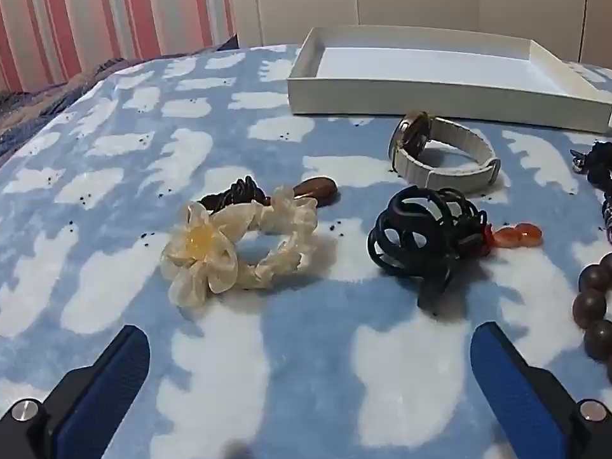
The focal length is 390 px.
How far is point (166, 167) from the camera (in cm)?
29.6
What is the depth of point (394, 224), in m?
0.179
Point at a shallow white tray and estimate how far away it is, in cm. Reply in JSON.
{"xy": [344, 67], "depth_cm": 45.4}
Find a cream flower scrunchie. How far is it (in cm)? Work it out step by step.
Position in the image: (199, 259)
Endpoints: (233, 205), (247, 288)
Span in pixels = √((247 - 233)² + (288 - 205)²) = 84 px
True span ≈ 4.4 cm
Distance = focal length · true span / span in pixels = 390 · 4.4 / 84 = 20.4 cm
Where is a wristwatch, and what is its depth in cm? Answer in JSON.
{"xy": [419, 128], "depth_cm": 26.7}
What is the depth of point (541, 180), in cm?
25.4
